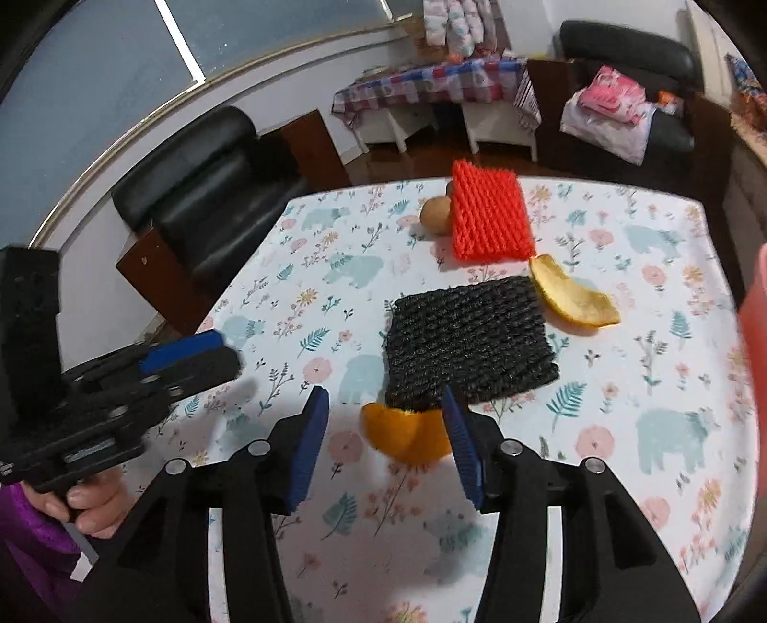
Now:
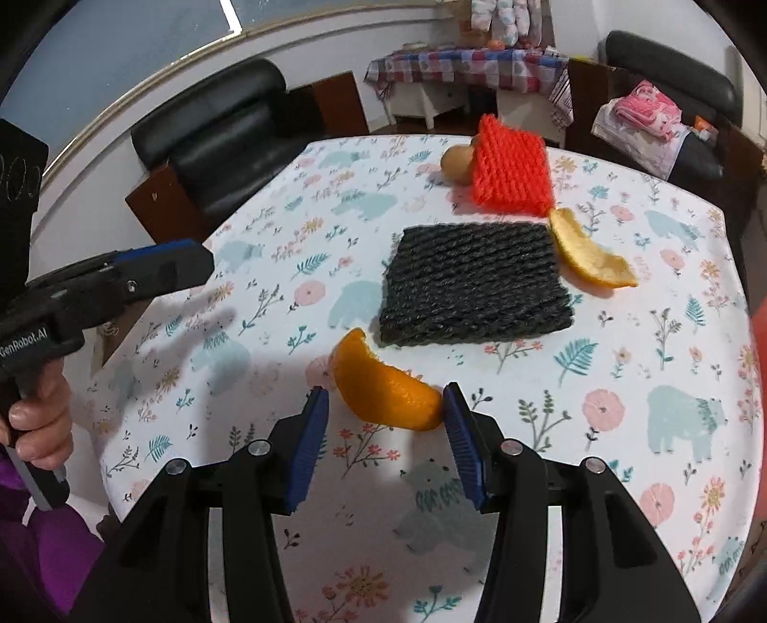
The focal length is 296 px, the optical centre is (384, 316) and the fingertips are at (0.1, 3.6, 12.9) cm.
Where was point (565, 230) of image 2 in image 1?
[547, 277]
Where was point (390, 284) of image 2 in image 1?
[390, 358]
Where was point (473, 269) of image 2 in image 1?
[464, 335]
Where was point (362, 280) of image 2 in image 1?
[363, 353]
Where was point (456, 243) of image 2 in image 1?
[446, 310]
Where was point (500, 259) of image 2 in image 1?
[488, 321]
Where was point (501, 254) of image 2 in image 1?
[488, 316]
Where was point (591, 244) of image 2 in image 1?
[573, 284]
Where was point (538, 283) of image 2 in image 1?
[525, 341]
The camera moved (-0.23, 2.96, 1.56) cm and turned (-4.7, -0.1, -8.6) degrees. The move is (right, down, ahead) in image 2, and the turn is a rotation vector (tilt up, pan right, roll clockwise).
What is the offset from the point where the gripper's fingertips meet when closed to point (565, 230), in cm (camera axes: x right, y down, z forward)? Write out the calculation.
In image 1: (547, 277)
Lens distortion: too large to triangulate
Depth ≈ 15.1 cm
Right of the camera ≈ 11.1 cm
Down from the camera ≈ -5.2 cm
From the fingertips = (right, down, depth) − fingertips = (11.1, -5.2, 15.1) − (0.1, 3.6, 12.9) = (11.0, -8.8, 2.2) cm
Between the fingers? no
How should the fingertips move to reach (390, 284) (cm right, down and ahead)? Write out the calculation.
In image 1: (390, 358)
Lens distortion: small
With the camera's turn undone = (390, 358) rotated by (4.7, 0.1, 8.6) degrees = (386, 334)
Parallax in y = 334 − 284 = 50 px
Pixels from centre = 334 − 316 = 18 px
Depth = (focal length × move down − pixels from centre × move ahead) / parallax = (296 × 2.96 − 18 × 1.56) / 50 = (876.16 − 28.08) / 50 = 848.08 / 50 = 17.0 cm
Right of the camera = (x − centre x) × depth / focal length = (390 − 384) × 17.0 / 296 = 0.3 cm
Down from the camera = (y − centre y) × depth / focal length = (284 − 316) × 17.0 / 296 = -1.8 cm
From the fingertips = (right, down, depth) − fingertips = (0.3, -1.8, 17.0) − (0.1, 3.6, 12.9) = (0.2, -5.4, 4.1) cm
Between the fingers? no
